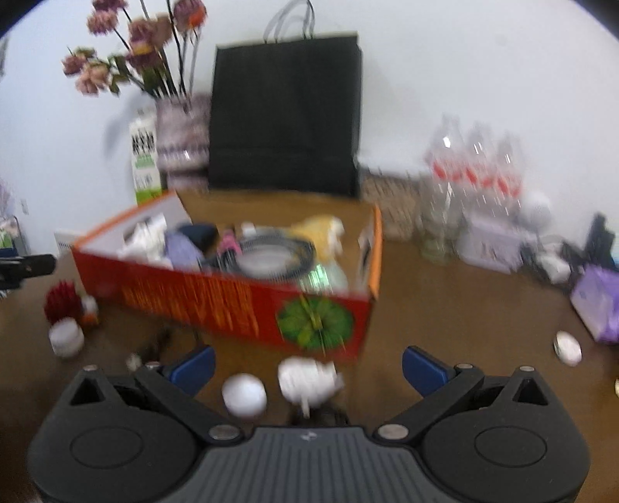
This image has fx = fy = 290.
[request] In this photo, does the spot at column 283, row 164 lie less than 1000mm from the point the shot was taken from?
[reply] Yes
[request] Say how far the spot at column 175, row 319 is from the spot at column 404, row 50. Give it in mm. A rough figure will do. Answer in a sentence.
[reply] The straight-line distance between the spot at column 175, row 319 and the spot at column 404, row 50 is 544mm.
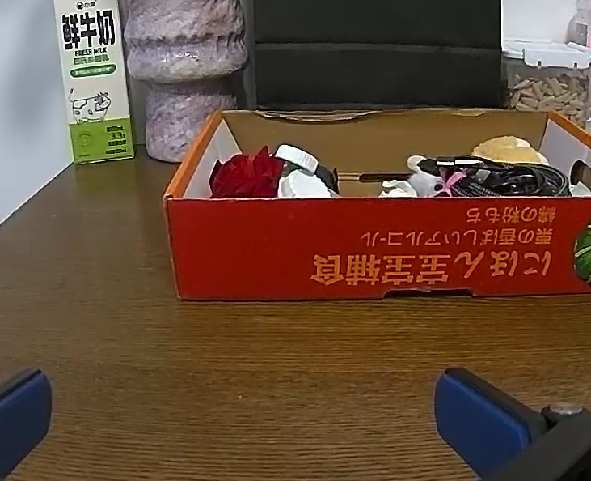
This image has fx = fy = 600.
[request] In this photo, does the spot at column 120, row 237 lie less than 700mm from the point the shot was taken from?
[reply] Yes
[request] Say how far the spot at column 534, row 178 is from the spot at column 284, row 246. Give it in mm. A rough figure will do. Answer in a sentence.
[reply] The straight-line distance between the spot at column 534, row 178 and the spot at column 284, row 246 is 182mm.
